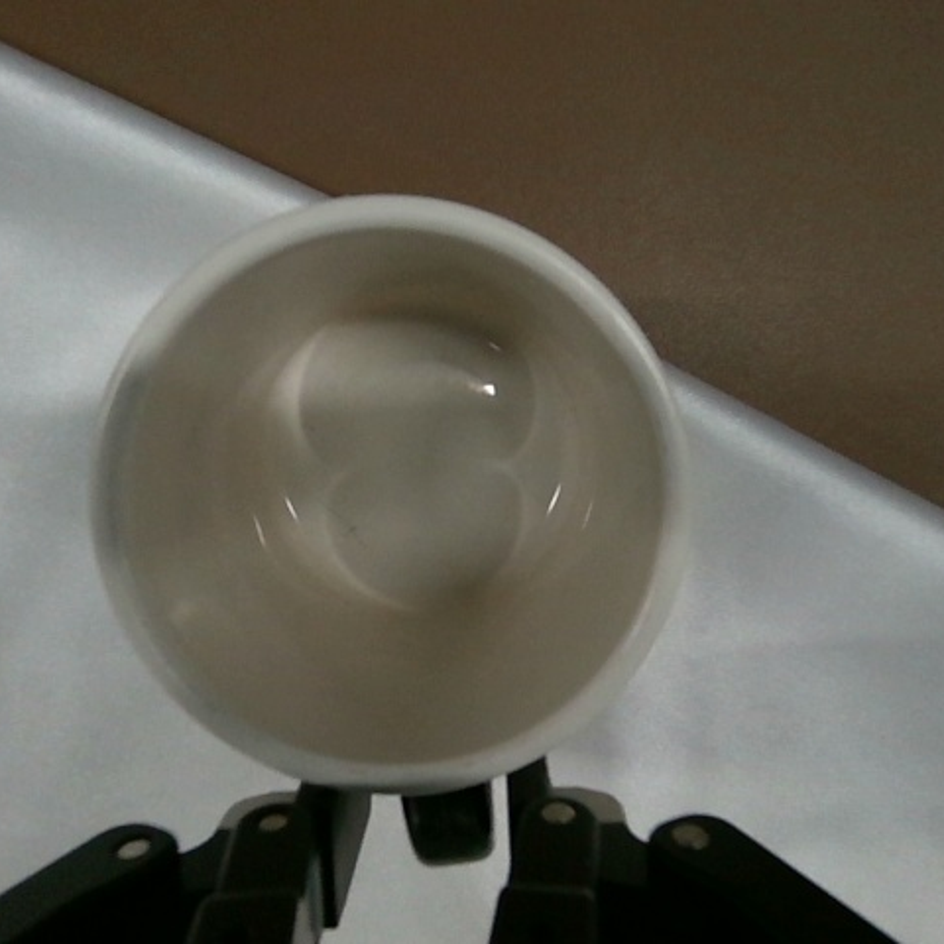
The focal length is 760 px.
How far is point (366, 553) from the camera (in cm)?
18.5
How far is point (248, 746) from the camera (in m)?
0.13
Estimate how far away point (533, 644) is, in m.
0.17
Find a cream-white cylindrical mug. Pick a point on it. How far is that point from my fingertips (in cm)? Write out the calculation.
Where the fingertips would meet: pixel (436, 752), depth ≈ 16.4 cm
Cream-white cylindrical mug: pixel (392, 486), depth ≈ 18.4 cm
Forward = object depth - fingertip depth = 18.4 - 16.4 = 2.0 cm
Right of the fingertips ≈ -1.2 cm
Down from the fingertips ≈ -5.7 cm
Distance = √(forward² + right² + down²) = √(2.0² + (-1.2)² + (-5.7)²) = 6.2 cm
